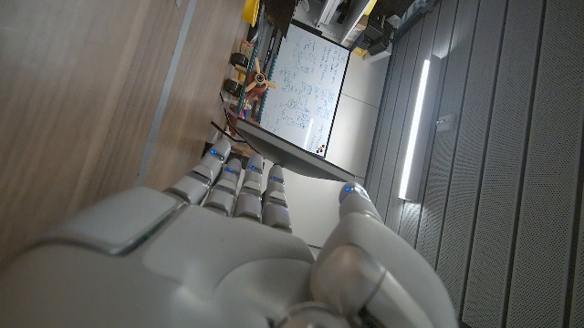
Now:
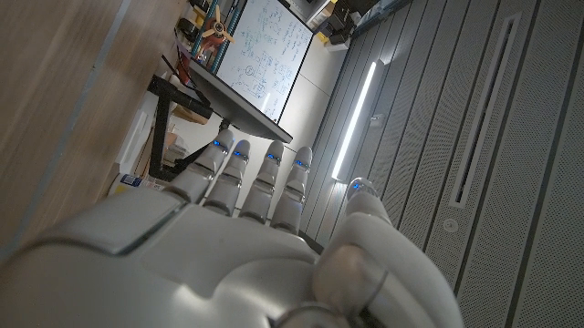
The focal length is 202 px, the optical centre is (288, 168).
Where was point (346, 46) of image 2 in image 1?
[388, 52]
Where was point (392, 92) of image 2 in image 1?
[459, 86]
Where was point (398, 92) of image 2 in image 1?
[467, 85]
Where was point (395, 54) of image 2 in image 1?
[453, 43]
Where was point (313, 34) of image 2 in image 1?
[350, 51]
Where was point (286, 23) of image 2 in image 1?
[320, 49]
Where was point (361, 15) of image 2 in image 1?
[400, 17]
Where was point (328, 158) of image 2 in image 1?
[388, 178]
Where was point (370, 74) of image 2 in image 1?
[425, 73]
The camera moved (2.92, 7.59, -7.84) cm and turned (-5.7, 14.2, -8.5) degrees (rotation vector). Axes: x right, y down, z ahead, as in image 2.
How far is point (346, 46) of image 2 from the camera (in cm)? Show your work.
In image 1: (388, 52)
Lens distortion: small, but non-square pixels can throw off triangulation
Depth: about 250.4 cm
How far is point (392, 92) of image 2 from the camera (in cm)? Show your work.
In image 1: (459, 86)
Lens distortion: small, but non-square pixels can throw off triangulation
Depth: about 192.0 cm
